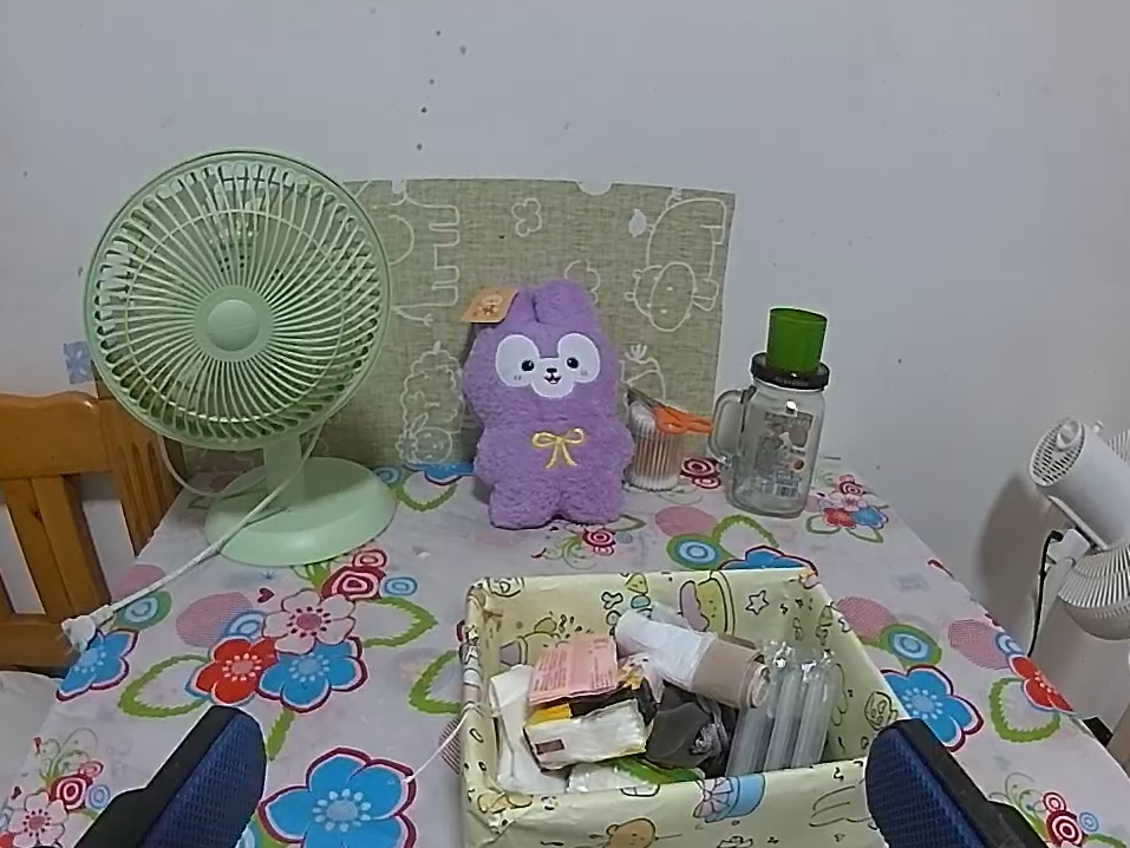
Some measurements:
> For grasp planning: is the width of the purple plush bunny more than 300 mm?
no
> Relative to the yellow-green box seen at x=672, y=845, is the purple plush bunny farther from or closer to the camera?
farther
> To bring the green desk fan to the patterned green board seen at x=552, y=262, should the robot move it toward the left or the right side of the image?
right
